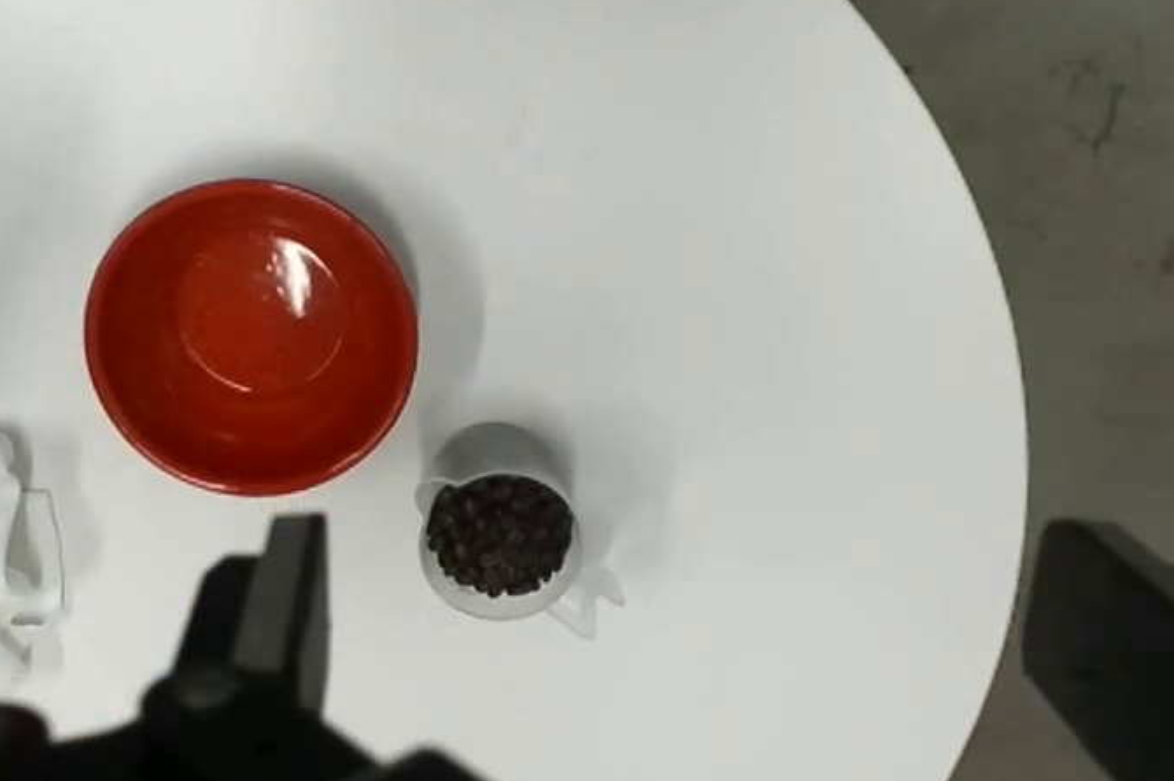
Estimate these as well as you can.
What distance separates the tabletop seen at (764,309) from the camera (mm)?
685 mm
Width across the red bowl, please. [mm]
165 mm
Let me know the depth of the red bowl. [mm]
682 mm
